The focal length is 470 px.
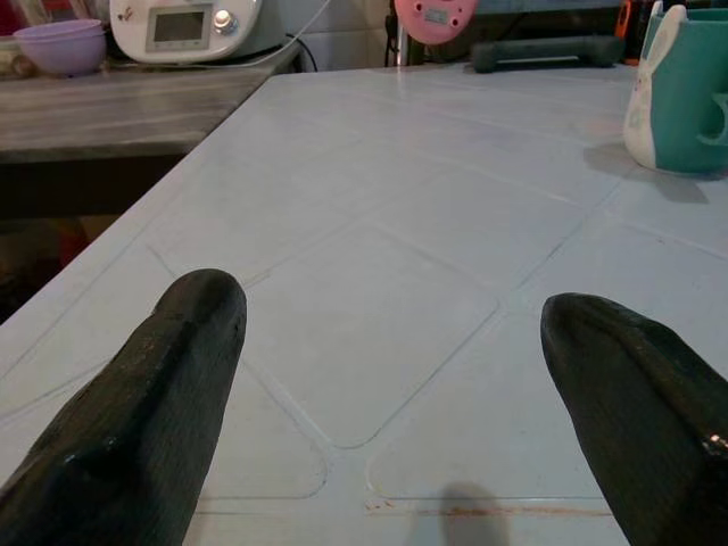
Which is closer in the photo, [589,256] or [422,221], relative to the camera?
[589,256]

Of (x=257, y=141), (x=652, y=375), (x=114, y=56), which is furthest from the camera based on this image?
(x=114, y=56)

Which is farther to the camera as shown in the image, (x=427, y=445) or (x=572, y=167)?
(x=572, y=167)

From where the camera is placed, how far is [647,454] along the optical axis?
67 mm

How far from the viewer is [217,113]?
544mm

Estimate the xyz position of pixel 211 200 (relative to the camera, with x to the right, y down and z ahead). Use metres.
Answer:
(-0.112, -0.048, 0.325)

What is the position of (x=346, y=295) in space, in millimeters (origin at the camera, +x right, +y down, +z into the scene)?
(-11, 12, 217)

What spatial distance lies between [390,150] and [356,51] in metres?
0.79

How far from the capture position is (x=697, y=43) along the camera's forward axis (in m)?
0.27

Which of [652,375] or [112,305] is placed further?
[112,305]

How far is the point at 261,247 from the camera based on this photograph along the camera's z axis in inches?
10.26

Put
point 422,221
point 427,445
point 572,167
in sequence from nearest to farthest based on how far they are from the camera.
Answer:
point 427,445
point 422,221
point 572,167

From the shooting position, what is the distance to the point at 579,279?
219 millimetres

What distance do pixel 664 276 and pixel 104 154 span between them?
0.50 metres

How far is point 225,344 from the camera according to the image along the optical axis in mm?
88

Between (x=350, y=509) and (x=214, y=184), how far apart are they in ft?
0.93

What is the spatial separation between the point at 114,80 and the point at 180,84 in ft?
0.58

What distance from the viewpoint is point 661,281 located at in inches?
8.45

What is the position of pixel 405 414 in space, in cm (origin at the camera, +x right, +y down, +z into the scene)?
(1.2, 4.9, 15.7)

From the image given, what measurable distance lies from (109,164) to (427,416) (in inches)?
18.30

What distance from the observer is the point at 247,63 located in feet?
2.70

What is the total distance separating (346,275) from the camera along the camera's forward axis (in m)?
0.23

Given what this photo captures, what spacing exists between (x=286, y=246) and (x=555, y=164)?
0.698 ft
